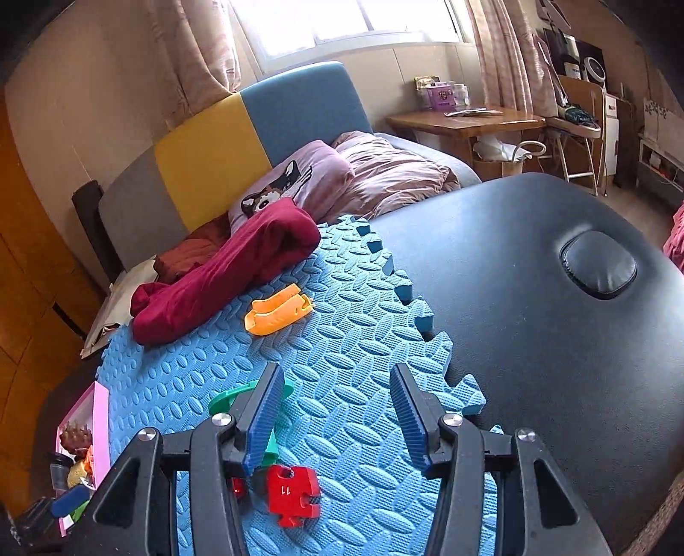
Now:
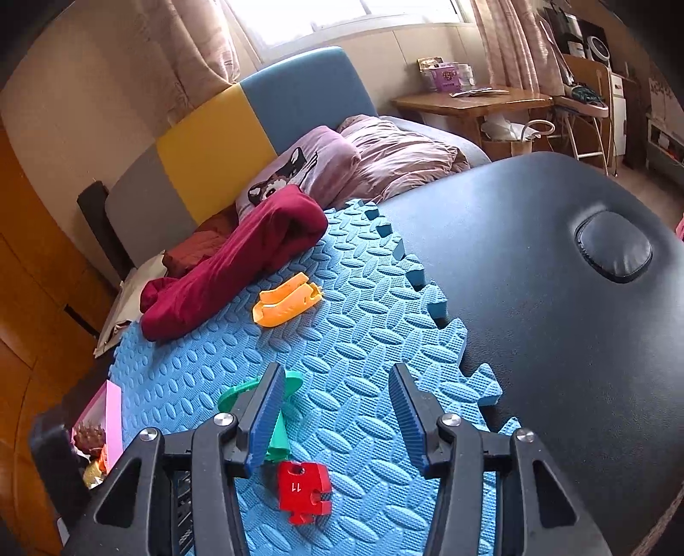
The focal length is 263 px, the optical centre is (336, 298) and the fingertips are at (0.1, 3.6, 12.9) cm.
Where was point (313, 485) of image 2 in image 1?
[302, 489]
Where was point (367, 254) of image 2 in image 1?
[357, 269]
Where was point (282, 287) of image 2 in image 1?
[274, 297]
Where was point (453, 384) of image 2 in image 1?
[438, 393]
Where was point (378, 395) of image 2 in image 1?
[366, 403]
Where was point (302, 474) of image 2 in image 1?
[291, 477]
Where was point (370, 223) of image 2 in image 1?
[361, 238]
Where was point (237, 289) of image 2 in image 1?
[229, 297]
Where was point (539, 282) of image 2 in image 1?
[523, 300]
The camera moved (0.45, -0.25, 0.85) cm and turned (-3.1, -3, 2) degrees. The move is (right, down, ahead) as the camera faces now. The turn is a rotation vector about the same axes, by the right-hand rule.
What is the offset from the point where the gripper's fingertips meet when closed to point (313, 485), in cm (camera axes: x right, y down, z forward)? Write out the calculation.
Match in image 1: (302, 489)
Lens distortion: too large to triangulate
Depth by eye: about 13.5 cm
Right of the camera: about -1.4 cm
Down from the camera: about 11.8 cm
Offset = (right, down, depth) - fingertips = (-1.4, 11.8, 13.5) - (0.1, 3.6, 12.9) = (-1.5, 8.2, 0.6) cm
Would closing now pinch that exact spot? no
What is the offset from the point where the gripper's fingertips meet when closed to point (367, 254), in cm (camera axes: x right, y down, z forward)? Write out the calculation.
Match in image 1: (357, 269)
Lens distortion: small
Without the rotation = (357, 269) rotated by (3.1, 3, -2) degrees = (370, 253)
Parallax in x = 370 - 367 = 3 px, too small to triangulate
Depth by eye: about 28.6 cm
Right of the camera = (x - centre x) * depth / focal length = (367 - 336) * 28.6 / 263 = 3.4 cm
Down from the camera = (y - centre y) * depth / focal length = (254 - 298) * 28.6 / 263 = -4.8 cm
Offset = (right, down, depth) - fingertips = (3.4, -4.8, 28.6) - (0.1, 3.6, 12.9) = (3.3, -8.4, 15.7) cm
Would closing now pinch that exact spot? no
